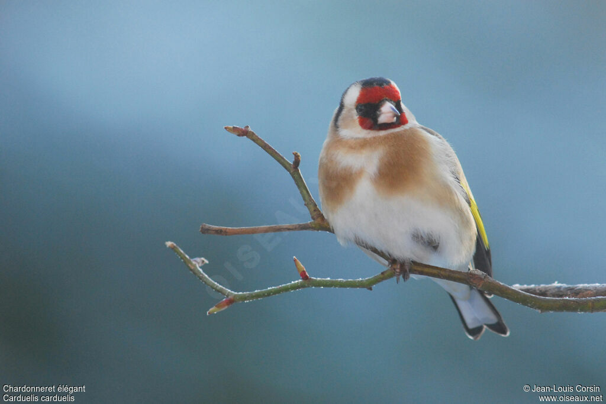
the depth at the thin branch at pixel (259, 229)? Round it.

about 31 cm

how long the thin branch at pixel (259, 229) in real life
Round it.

about 5 cm

